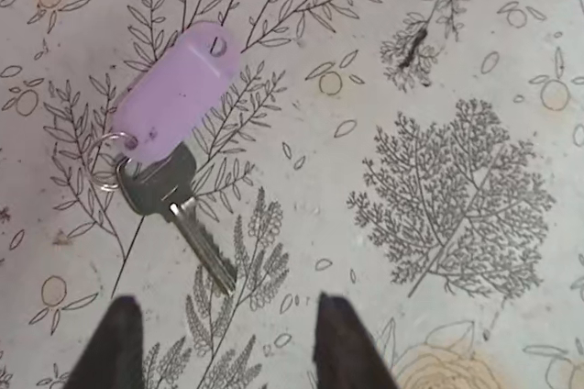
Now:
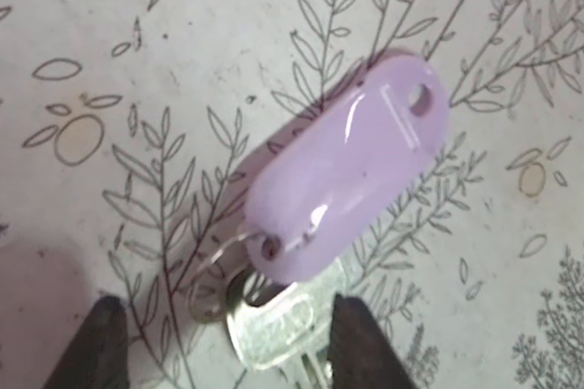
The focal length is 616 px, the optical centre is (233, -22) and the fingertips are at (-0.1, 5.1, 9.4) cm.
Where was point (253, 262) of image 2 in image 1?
[124, 152]
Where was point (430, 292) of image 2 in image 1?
[263, 166]
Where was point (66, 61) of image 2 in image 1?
[14, 66]
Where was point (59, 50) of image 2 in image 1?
[9, 62]
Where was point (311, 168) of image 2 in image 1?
[147, 96]
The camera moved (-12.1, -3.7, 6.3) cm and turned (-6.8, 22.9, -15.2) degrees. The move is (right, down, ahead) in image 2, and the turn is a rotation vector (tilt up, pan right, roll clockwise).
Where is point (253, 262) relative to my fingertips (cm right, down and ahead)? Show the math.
In image 1: (124, 152)
Lens distortion: small
Without the rotation = (124, 152) rotated by (6.8, -22.9, 15.2) degrees = (-199, 24)
Parallax in x = -199 − 253 = -452 px
Pixels from centre = -199 − 233 = -432 px
Depth = (focal length × move right − pixels from centre × move ahead) ÷ parallax = (616 × (-12.1) − (-432) × 6.3) ÷ (-452) = (-7453.6 − (-2721.6)) ÷ (-452) = -4732 ÷ (-452) = 10.5 cm
Right of the camera ≈ 0.3 cm
Down from the camera ≈ 4.5 cm
From the fingertips = (right, down, depth) − fingertips = (0.3, 4.5, 10.5) − (-0.1, 5.1, 9.4) = (0.4, -0.6, 1.1) cm
If I closed now, would that point be between the fingertips? maybe
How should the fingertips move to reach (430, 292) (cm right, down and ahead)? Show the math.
In image 1: (263, 166)
Lens distortion: small
Without the rotation = (263, 166) rotated by (6.8, -22.9, 15.2) degrees = (-32, 67)
Parallax in x = -32 − 430 = -462 px
Pixels from centre = -32 − 233 = -265 px
Depth = (focal length × move right − pixels from centre × move ahead) ÷ parallax = (616 × (-12.1) − (-265) × 6.3) ÷ (-462) = (-7453.6 − (-1669.5)) ÷ (-462) = -5784.1 ÷ (-462) = 12.5 cm
Right of the camera ≈ 4.0 cm
Down from the camera ≈ 5.9 cm
From the fingertips = (right, down, depth) − fingertips = (4.0, 5.9, 12.5) − (-0.1, 5.1, 9.4) = (4.1, 0.8, 3.1) cm
If I closed now, would that point be between the fingertips? no
